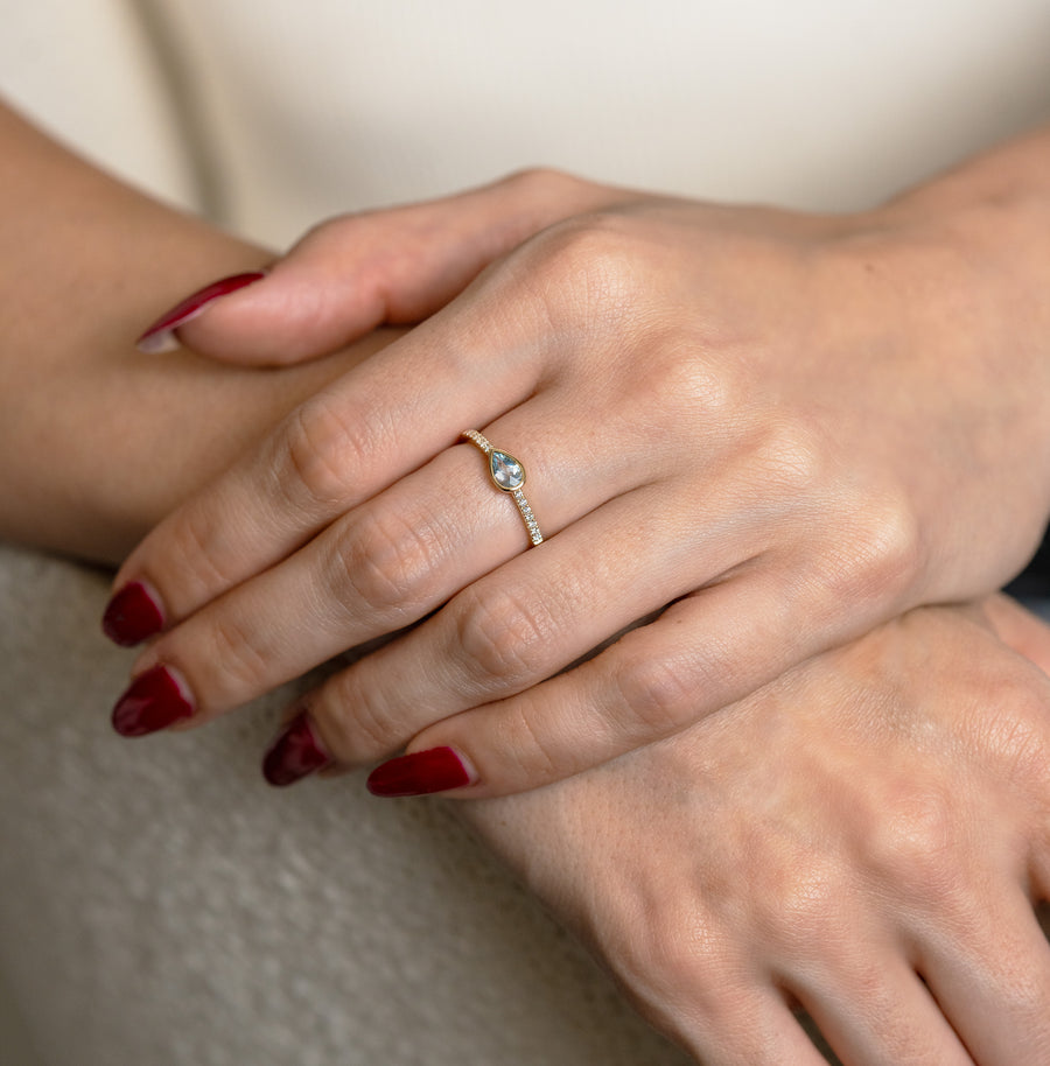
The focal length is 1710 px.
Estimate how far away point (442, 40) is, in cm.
32.4
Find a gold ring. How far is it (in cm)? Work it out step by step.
Location: (508, 481)
Edge pixels: (475, 429), (543, 541)
Apparent size = √((543 − 475)² + (541 − 429)²) = 131 px
Physical size ≈ 1.8 cm
Depth = focal length × physical size ÷ apparent size = 1710 × 1.8 ÷ 131 = 23.5 cm
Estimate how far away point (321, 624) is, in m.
0.236
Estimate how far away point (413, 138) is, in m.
0.341
